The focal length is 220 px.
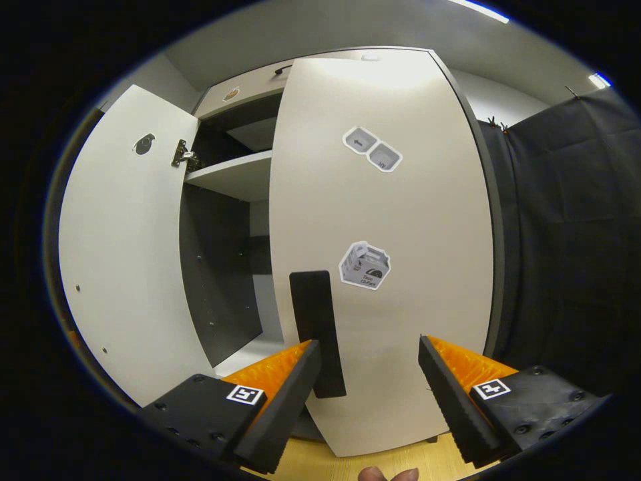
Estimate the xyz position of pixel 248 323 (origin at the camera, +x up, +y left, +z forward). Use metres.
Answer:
(-0.262, 0.218, 0.548)

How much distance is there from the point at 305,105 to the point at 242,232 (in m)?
0.441

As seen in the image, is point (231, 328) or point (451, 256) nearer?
point (451, 256)

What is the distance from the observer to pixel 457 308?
7.66 inches

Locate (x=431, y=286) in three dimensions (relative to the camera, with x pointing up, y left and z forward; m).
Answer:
(-0.057, -0.116, 0.200)

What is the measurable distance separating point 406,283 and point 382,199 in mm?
103

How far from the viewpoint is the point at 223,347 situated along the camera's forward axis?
413 millimetres

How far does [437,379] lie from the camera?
79mm

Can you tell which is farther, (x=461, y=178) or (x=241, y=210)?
(x=241, y=210)

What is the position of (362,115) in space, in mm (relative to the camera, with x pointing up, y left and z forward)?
(175, -44, 219)

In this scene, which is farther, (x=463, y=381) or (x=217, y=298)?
(x=217, y=298)

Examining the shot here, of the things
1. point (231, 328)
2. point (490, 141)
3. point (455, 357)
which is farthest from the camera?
point (490, 141)

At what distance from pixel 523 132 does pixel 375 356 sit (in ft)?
4.406

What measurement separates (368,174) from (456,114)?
183mm

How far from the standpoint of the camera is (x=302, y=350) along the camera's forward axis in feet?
0.430

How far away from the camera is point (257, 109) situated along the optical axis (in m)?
0.353

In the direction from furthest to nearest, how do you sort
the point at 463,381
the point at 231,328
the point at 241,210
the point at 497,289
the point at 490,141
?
the point at 490,141
the point at 241,210
the point at 231,328
the point at 497,289
the point at 463,381

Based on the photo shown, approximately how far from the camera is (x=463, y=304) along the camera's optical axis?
7.63 inches

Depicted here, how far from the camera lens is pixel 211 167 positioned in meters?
0.342

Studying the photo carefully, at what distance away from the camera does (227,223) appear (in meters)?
0.512

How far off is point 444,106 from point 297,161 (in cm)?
22.8

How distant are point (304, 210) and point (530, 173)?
115.5 cm

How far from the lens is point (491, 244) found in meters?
0.193
